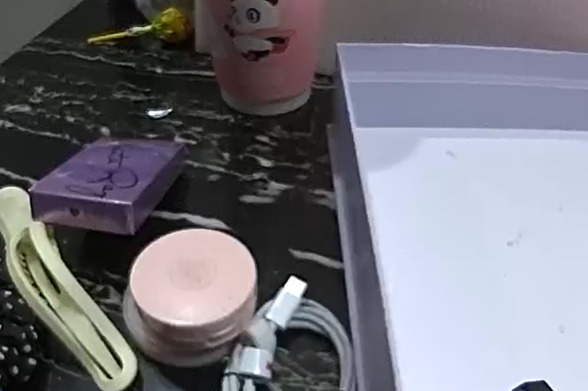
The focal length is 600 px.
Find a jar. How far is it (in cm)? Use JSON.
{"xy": [192, 292], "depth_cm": 22.5}
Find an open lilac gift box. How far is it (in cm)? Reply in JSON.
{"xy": [550, 244], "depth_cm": 27.4}
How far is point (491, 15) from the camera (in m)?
0.329
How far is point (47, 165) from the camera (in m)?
0.340
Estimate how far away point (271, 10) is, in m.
0.309
